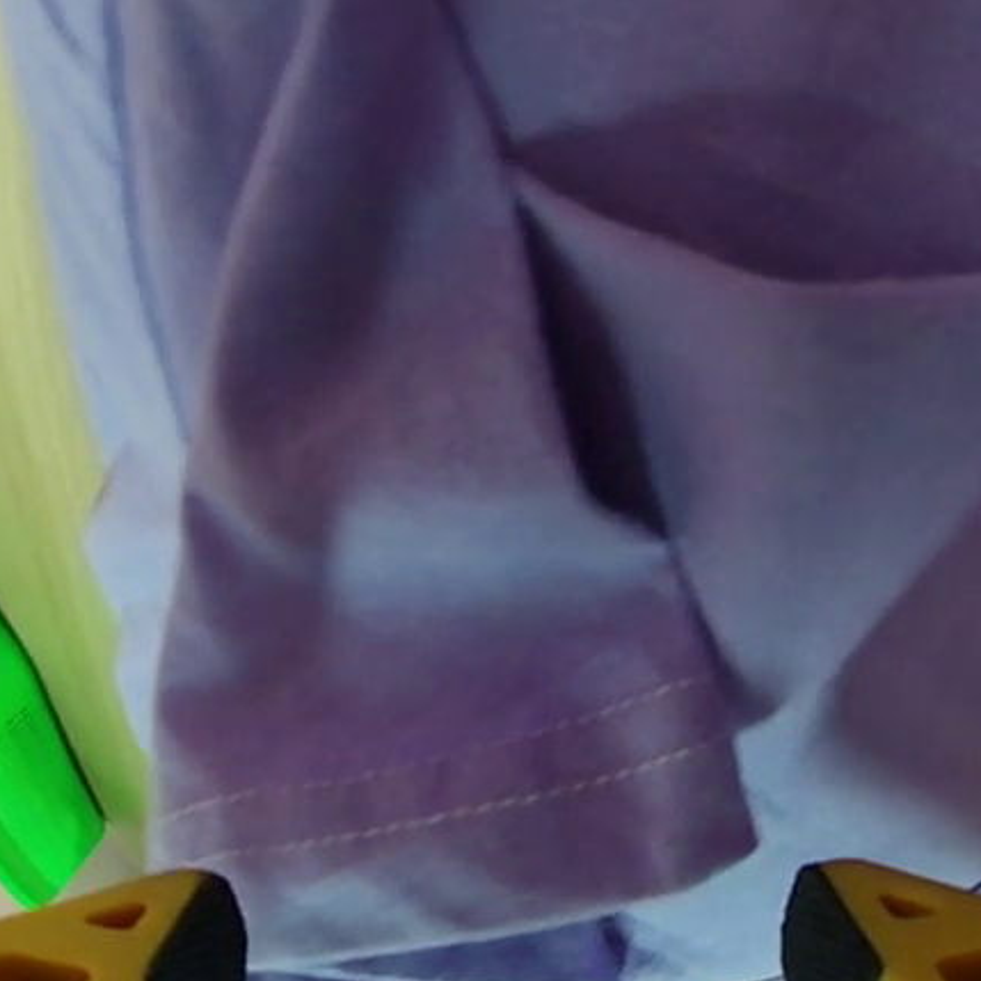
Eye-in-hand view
how far away is the cloth located at <712, 248> from the camera in this shot
Roughly is fine. approximately 83 mm
Before grasping the cloth located at <712, 248>, what lateral and vertical alignment move is needed? Roughly is fine. right: 16 mm and up: 62 mm
